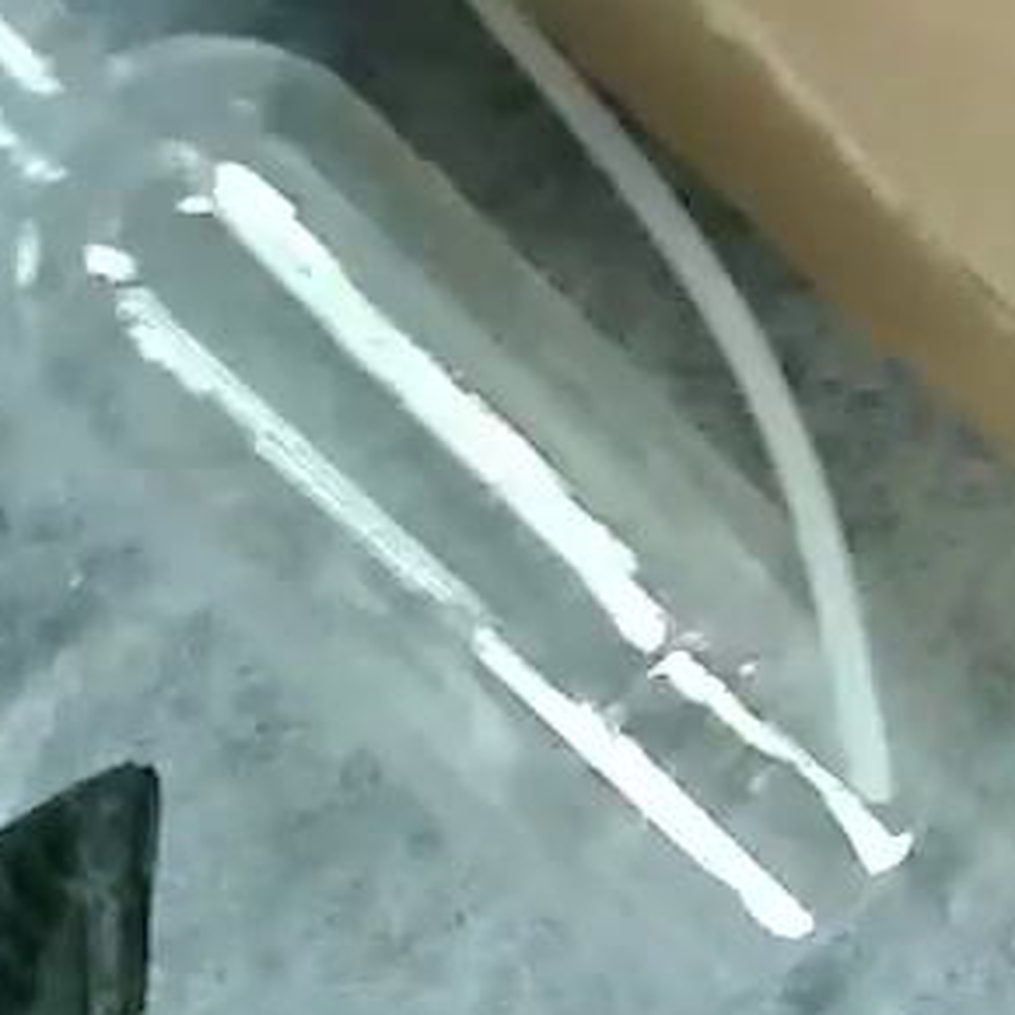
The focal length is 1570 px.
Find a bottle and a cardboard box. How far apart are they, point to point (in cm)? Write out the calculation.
Bottle: pixel (477, 540), depth ~ 16.5 cm
Cardboard box: pixel (1013, 54), depth ~ 16.2 cm
Offset across the image ~ 7.4 cm
Depth offset = 16.5 - 16.2 = 0.3 cm
Straight-line distance = sqrt(offset across the image**2 + depth offset**2) = sqrt(7.4**2 + 0.3**2) = 7.4 cm
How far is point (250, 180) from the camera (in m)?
0.157
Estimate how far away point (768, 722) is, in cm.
17.1
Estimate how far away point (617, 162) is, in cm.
16.0
